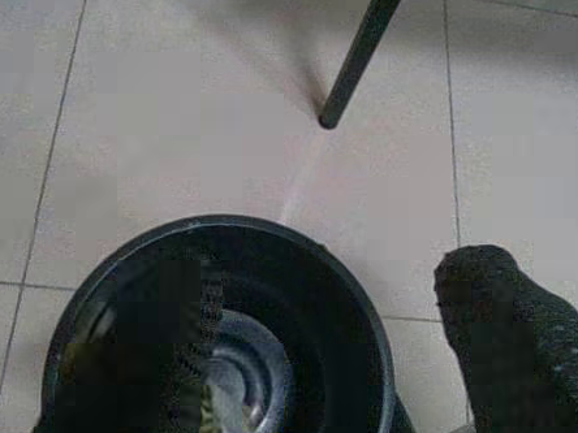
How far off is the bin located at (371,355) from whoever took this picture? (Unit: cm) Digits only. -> 40.6
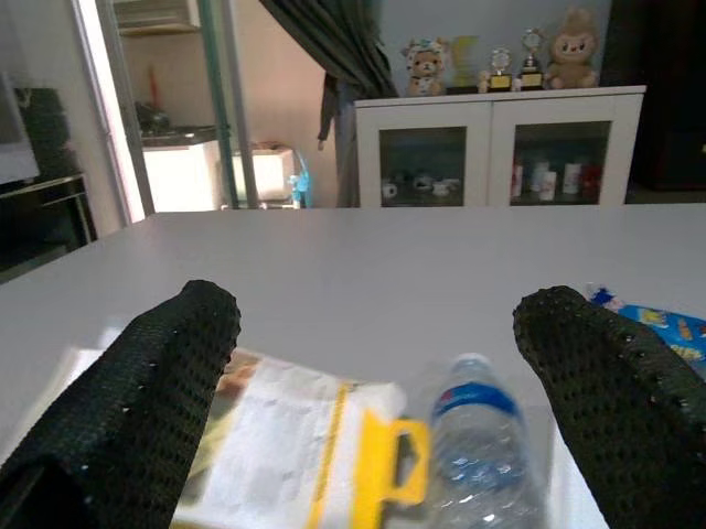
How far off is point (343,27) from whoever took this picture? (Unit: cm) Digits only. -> 134.0
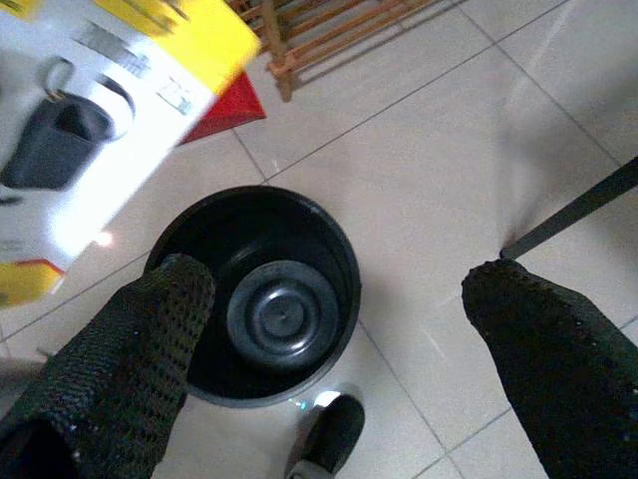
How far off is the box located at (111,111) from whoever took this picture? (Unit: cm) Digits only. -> 19.1
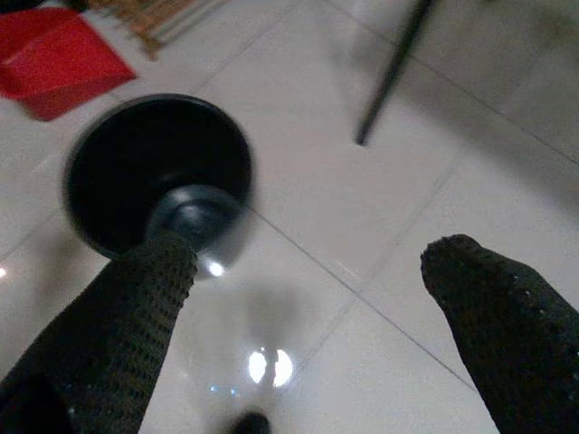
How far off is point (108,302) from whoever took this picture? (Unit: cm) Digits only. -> 6.8
